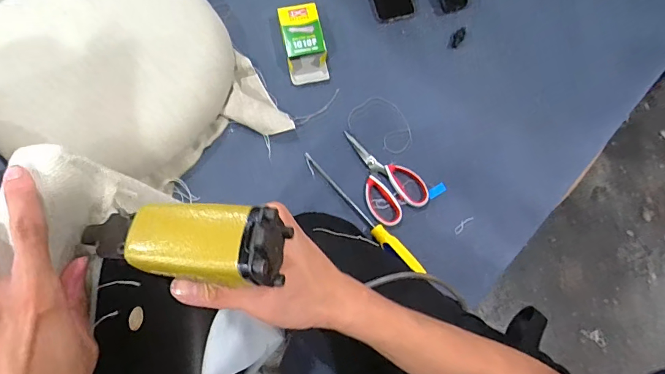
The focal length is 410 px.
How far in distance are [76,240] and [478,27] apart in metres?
0.817

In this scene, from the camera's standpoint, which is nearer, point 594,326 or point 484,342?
point 484,342

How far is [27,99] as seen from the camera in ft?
2.266

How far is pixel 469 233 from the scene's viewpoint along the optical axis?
0.732 m

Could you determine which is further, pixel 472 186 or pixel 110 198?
pixel 472 186

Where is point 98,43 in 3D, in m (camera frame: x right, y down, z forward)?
(-0.419, -0.258, 0.737)

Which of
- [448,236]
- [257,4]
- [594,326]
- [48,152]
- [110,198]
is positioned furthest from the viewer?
[594,326]

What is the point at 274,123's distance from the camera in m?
0.755

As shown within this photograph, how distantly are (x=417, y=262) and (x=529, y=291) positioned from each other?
0.960 metres

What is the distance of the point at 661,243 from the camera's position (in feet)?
4.881

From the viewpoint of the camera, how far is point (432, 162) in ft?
2.471

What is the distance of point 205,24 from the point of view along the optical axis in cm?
76.6

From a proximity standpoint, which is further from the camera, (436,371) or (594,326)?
(594,326)

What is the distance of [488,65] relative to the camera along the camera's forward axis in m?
0.820

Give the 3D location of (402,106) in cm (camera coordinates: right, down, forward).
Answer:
(13.3, -15.2, 78.6)

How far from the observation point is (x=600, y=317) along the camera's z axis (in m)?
1.410

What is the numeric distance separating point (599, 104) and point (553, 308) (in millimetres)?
892

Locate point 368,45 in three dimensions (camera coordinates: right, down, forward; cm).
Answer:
(7.0, -28.1, 82.5)

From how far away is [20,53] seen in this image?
0.730 metres

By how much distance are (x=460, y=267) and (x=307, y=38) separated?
19.97 inches

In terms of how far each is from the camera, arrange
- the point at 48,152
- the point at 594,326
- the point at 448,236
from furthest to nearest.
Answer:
the point at 594,326
the point at 448,236
the point at 48,152

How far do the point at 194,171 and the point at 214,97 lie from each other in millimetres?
136

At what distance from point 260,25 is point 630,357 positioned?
146.8cm
